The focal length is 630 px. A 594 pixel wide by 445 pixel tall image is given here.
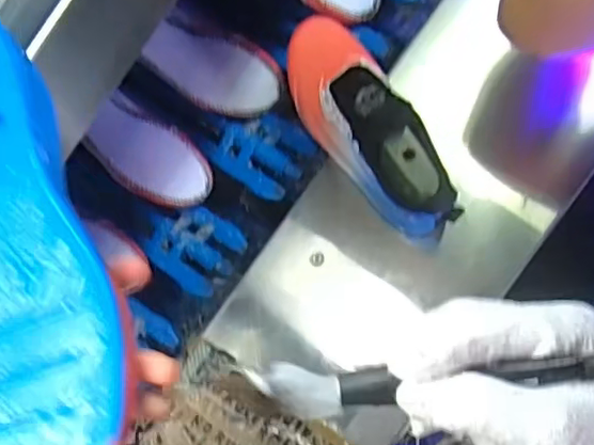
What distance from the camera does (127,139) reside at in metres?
0.74

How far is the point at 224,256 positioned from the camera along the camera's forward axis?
2.451 feet

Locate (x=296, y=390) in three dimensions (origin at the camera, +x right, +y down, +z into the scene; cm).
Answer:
(-0.1, 7.5, 27.2)

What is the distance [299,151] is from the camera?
765mm

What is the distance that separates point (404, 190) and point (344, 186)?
96 mm

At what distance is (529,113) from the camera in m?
0.69

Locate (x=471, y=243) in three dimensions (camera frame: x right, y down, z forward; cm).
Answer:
(17.5, 2.6, 65.9)

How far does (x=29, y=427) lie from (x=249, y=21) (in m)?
0.62

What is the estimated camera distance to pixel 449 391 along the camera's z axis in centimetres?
25.8

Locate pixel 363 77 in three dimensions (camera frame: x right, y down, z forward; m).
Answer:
(0.064, -0.140, 0.678)

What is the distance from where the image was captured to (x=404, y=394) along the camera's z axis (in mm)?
261

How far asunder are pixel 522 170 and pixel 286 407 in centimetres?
48.8

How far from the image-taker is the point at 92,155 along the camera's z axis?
2.397ft

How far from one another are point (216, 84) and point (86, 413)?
54.5 cm

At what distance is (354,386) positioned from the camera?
0.28 meters

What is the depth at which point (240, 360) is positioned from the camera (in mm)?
679

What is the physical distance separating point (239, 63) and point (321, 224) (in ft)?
0.69
